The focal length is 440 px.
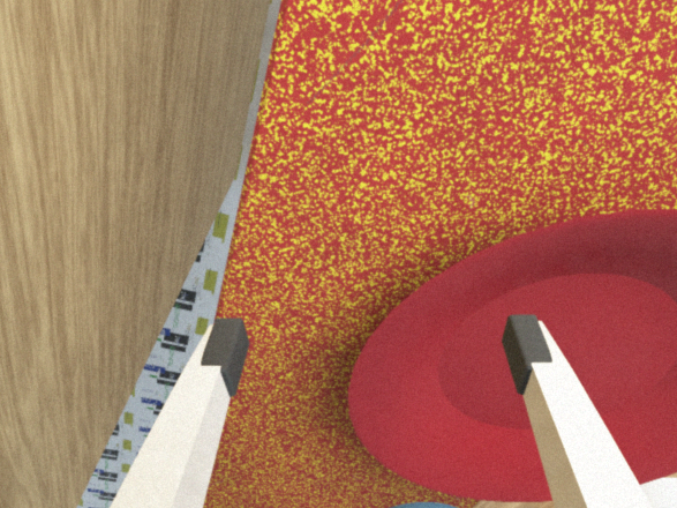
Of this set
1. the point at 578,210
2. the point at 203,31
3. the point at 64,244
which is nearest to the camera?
the point at 578,210

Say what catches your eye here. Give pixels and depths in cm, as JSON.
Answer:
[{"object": "plate", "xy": [629, 326], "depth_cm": 18.6}]

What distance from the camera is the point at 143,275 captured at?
0.482 meters

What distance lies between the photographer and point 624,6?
0.117 meters

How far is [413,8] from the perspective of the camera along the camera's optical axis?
12.1cm

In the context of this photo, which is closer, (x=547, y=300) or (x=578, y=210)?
(x=578, y=210)

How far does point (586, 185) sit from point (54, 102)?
0.799ft

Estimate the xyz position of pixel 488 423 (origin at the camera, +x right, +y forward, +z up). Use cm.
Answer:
(8.2, 23.5, -9.1)

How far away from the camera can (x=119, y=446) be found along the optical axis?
1831mm

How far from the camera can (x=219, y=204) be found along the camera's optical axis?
922 millimetres

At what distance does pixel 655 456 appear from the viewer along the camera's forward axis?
224 mm

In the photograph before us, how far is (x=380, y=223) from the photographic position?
16.5 cm

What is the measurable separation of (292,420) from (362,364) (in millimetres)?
91

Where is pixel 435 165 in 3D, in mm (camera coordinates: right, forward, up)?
(34, 149, 30)

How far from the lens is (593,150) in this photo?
0.469 ft

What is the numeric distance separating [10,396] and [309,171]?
23.8 cm

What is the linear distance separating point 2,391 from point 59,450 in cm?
15.2

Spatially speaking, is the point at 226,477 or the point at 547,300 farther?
the point at 226,477
